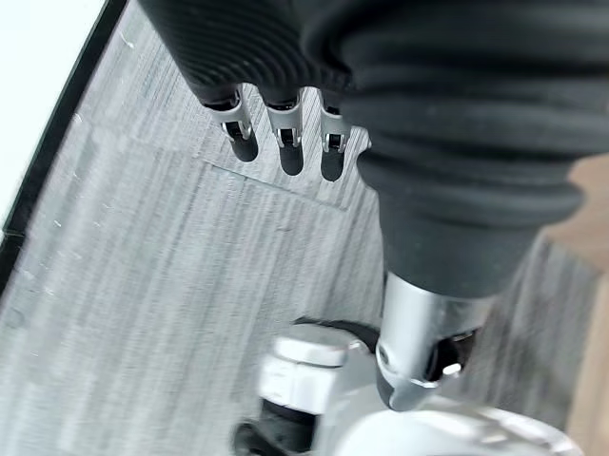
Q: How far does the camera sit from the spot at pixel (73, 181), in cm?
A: That's 65.5 centimetres.
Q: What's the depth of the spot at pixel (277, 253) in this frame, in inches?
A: 24.5 inches.
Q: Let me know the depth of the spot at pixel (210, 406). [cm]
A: 58.6 centimetres or so.
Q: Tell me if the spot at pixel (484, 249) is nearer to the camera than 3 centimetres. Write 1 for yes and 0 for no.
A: 0
